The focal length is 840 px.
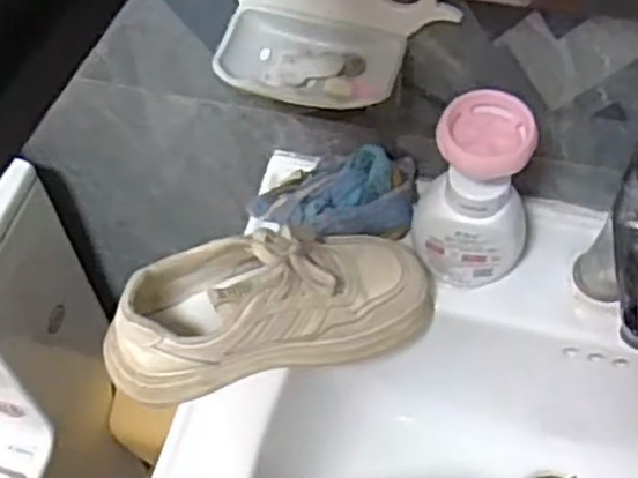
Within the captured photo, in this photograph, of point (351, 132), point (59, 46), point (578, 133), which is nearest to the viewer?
point (59, 46)

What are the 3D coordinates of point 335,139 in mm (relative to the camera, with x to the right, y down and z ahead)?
(14, -85, 707)

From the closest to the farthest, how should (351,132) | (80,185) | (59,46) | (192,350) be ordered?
(59,46) < (192,350) < (351,132) < (80,185)

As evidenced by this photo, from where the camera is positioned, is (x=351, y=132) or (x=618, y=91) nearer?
(x=618, y=91)

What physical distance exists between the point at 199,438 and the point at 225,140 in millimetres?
265

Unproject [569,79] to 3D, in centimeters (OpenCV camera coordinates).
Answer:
(17.6, -11.3, 59.4)

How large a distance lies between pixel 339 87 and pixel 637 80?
20.6 cm

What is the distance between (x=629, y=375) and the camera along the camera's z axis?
0.701 m

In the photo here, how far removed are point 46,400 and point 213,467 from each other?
0.518 m

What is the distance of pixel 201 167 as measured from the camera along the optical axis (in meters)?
0.772

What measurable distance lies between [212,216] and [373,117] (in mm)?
228

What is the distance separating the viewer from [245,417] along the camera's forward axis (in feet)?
2.009

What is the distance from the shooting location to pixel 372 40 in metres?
0.598

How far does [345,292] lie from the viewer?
0.599 m

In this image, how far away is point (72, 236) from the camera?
2.912 feet

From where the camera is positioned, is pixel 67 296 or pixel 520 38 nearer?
pixel 520 38

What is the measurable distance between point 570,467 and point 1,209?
0.542 metres

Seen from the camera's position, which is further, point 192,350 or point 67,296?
point 67,296

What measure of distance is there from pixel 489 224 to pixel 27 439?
61.3 cm

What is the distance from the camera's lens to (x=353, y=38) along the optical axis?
0.600 meters

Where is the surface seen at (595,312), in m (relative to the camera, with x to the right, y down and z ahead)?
(0.212, 0.056, 0.650)

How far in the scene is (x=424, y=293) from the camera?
25.00 inches

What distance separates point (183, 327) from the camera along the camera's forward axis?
2.014 ft
